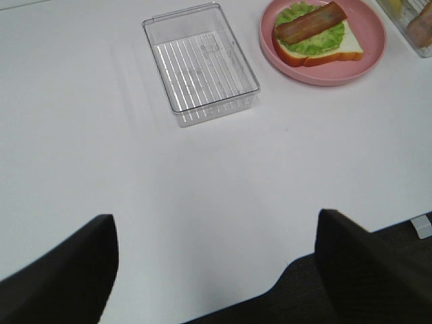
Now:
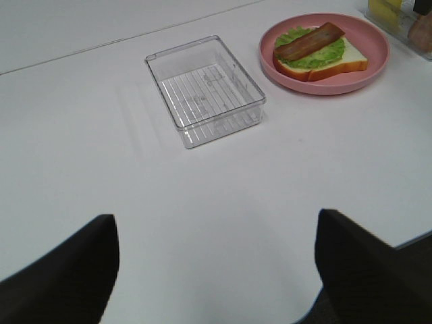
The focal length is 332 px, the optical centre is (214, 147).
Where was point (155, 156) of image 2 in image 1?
[149, 132]
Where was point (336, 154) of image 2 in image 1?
[317, 149]
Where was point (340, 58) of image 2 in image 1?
[337, 47]
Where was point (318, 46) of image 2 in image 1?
[319, 29]
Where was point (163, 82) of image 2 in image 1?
[158, 46]
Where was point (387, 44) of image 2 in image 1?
[385, 35]
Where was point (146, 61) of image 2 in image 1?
[143, 25]
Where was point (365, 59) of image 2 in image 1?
[361, 50]
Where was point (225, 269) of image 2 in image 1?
[208, 249]
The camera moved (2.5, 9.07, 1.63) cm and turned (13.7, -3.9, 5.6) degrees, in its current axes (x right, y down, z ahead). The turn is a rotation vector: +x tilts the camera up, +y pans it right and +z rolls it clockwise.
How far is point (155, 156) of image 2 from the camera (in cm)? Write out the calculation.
Same point in image 1: (149, 132)
Lens distortion: small
With the camera's turn undone = (149, 132) rotated by (-13.7, 3.9, -5.6) degrees = (174, 217)
Parallax in y = 217 - 156 = 61 px
Pixels from centre = 217 - 147 = 70 px
Depth = (focal length * move down - pixels from centre * move ahead) / parallax = (332 * 9.07 - 70 * 1.63) / 61 = (3011.24 - 114.1) / 61 = 2897.14 / 61 = 47.5 cm
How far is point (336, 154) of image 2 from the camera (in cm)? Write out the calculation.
Same point in image 1: (317, 149)
Lens distortion: small
With the camera's turn undone = (317, 149) rotated by (-13.7, 3.9, -5.6) degrees = (349, 219)
Parallax in y = 219 - 154 = 65 px
Pixels from centre = 219 - 147 = 72 px
Depth = (focal length * move down - pixels from centre * move ahead) / parallax = (332 * 9.07 - 72 * 1.63) / 65 = (3011.24 - 117.36) / 65 = 2893.88 / 65 = 44.5 cm
